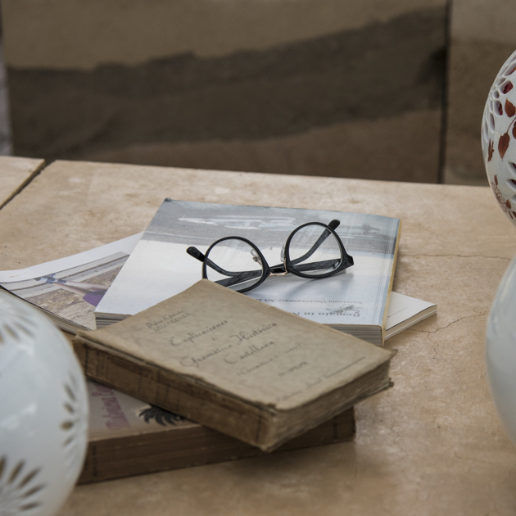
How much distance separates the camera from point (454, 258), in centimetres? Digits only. 124.2
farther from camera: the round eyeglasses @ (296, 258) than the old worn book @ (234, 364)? Yes
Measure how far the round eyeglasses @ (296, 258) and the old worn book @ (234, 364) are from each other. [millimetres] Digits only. 236
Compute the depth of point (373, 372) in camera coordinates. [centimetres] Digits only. 92.6
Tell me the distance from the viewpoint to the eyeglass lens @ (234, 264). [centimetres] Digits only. 112.7
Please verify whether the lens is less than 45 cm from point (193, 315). No
